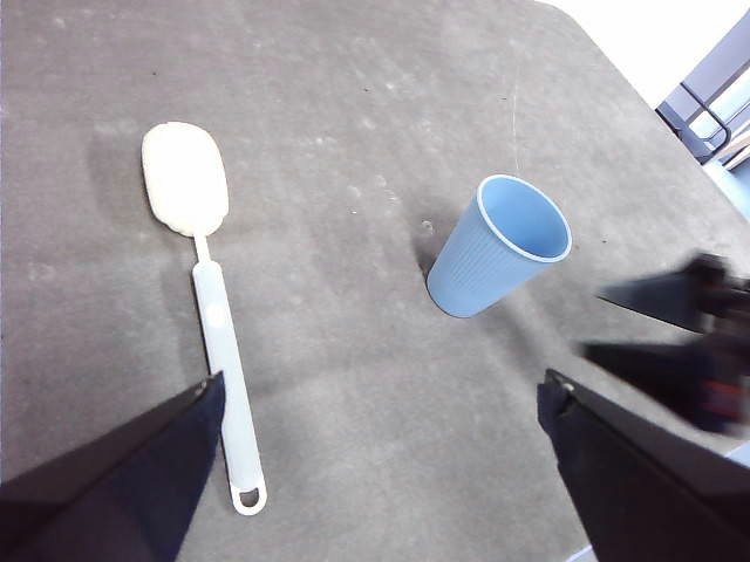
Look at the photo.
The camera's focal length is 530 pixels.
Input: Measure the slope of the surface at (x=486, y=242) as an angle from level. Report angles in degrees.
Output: 82 deg
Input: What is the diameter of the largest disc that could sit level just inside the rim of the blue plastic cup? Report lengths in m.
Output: 0.07 m
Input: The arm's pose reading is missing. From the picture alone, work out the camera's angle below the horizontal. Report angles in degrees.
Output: 47 deg
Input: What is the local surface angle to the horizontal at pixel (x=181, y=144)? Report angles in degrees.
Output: 10 deg
